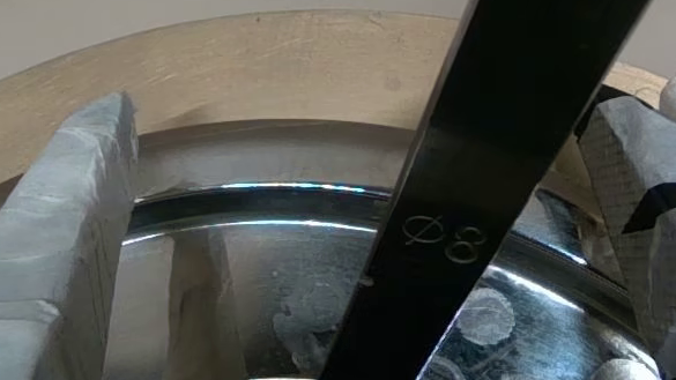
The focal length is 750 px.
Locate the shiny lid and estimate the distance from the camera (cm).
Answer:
(249,268), 13.7 cm

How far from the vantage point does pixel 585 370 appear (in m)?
0.12

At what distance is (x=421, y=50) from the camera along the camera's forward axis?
0.14 m

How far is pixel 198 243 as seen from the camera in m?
0.14

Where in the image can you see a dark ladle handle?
(537, 71)

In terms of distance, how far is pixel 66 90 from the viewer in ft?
0.47

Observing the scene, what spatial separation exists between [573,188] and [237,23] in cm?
7.1

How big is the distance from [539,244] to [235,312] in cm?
5.4

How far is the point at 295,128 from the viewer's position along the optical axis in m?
0.14

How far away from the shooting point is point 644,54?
14.8cm

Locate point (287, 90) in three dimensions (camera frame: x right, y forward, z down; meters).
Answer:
(-0.010, 0.142, -0.019)

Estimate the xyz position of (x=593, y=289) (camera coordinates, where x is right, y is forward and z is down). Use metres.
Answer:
(0.039, 0.119, 0.015)

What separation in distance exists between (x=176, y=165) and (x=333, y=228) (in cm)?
3.2

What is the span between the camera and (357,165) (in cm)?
13.6

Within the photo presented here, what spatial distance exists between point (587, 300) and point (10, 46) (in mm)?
127

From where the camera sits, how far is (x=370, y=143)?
13.7 cm
